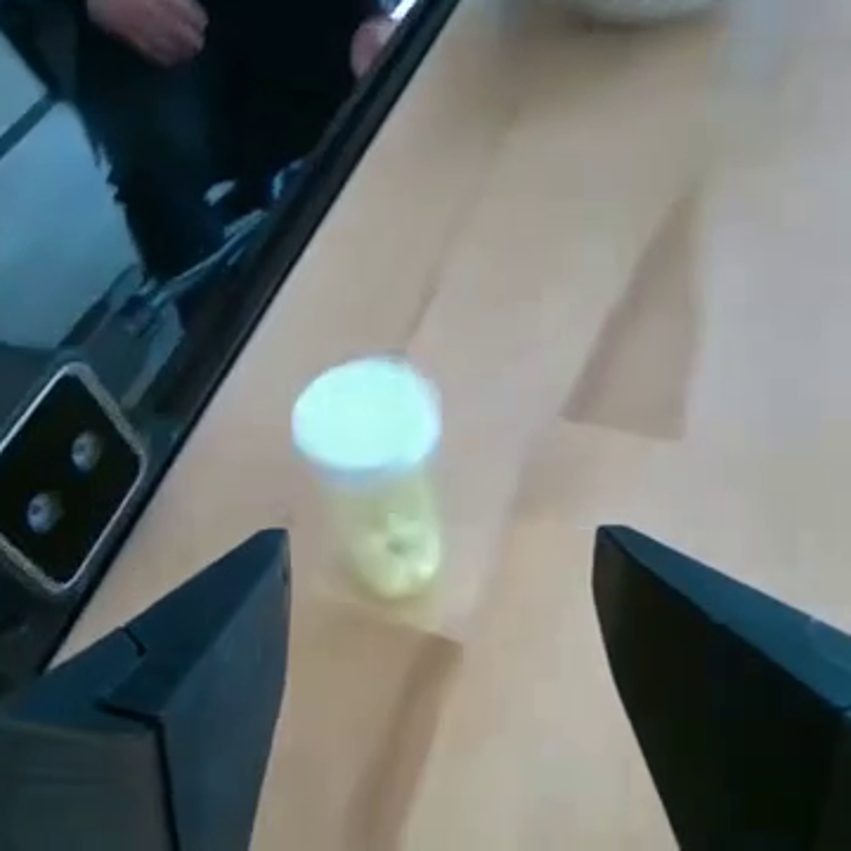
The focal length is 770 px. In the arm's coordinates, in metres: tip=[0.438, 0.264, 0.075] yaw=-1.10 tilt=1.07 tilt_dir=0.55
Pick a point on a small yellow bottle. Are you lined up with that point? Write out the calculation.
Small yellow bottle: pixel (369, 405)
Spot straight below the gripper: (478, 736)
Error right in the picture ≈ -0.016 m
Error up in the picture ≈ 0.042 m
Picture right, in the arm's axes = (cos(yaw), sin(yaw)) = (cos(-1.10), sin(-1.10)) = (0.454, -0.891)
Picture up, in the arm's axes = (-sin(yaw), cos(yaw)) = (0.891, 0.454)
Move = error right × picture right + error up × picture up = -0.016 × (0.454, -0.891) + 0.042 × (0.891, 0.454) = (0.030, 0.033) m
New position = tip + move = (0.438, 0.264) + (0.030, 0.033) = (0.468, 0.297) m
Distance to move = √(0.030² + 0.033²) = 0.045 m
Lined up (within 0.02 m)? 0.045 ≥ 0.02, so no
